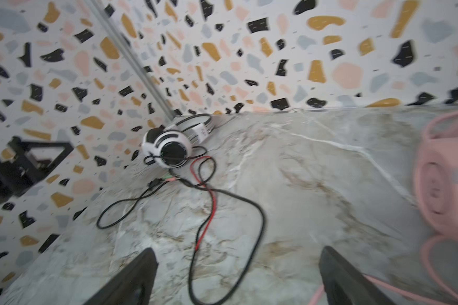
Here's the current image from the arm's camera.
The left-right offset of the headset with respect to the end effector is 172mm to the left.
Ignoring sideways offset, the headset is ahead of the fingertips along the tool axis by 346mm.
